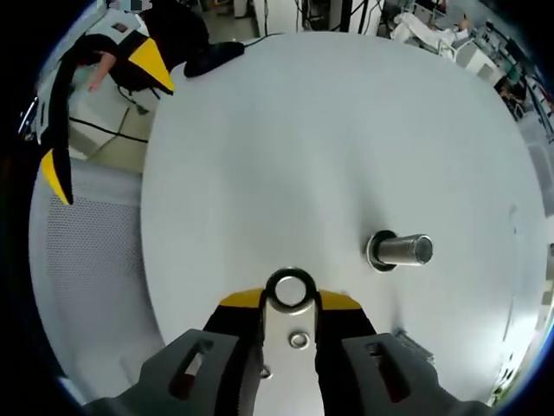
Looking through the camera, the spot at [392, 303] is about 13.4 cm away.
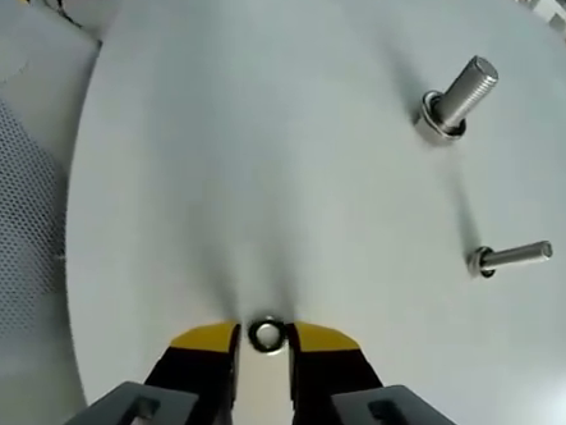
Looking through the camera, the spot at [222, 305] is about 12.4 cm away.
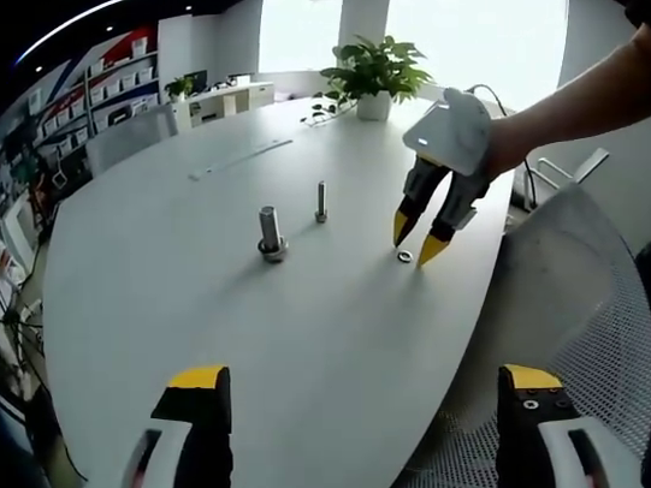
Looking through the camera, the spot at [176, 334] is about 22.5 cm away.
